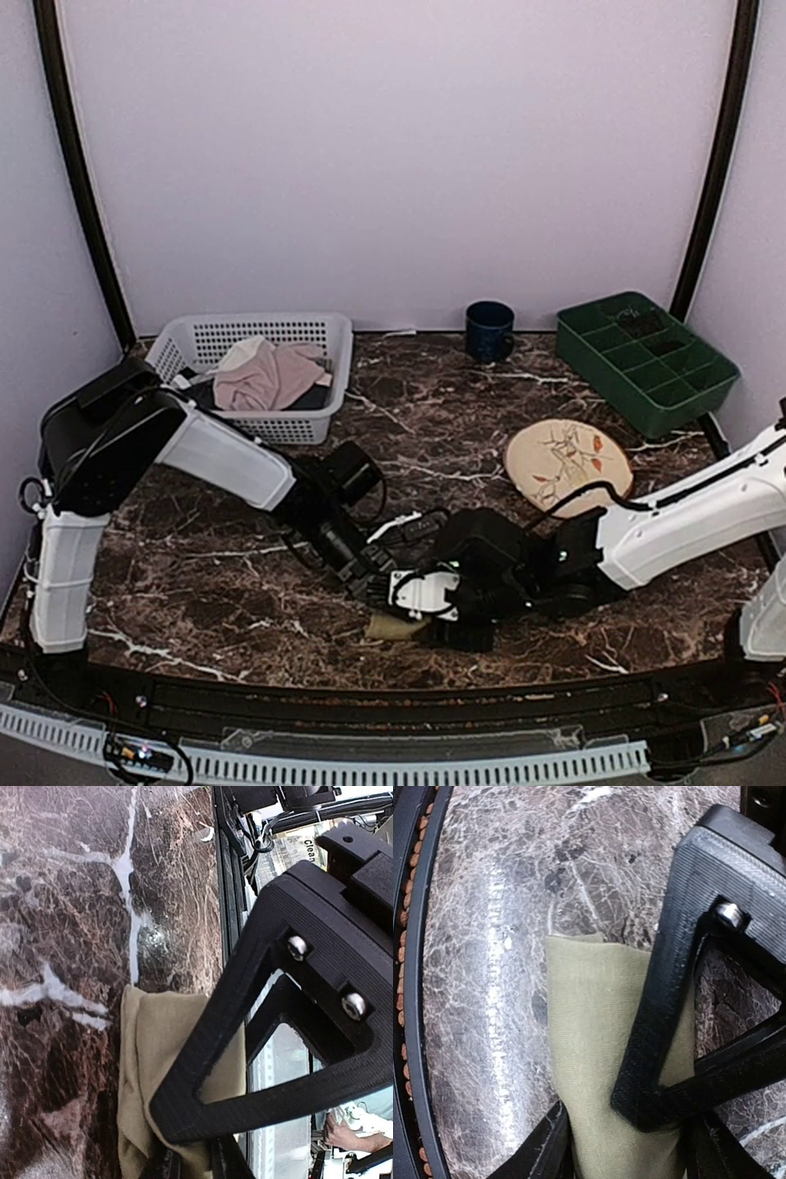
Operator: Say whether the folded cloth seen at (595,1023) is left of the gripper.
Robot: Yes.
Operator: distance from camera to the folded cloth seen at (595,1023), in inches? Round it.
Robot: 3 in.
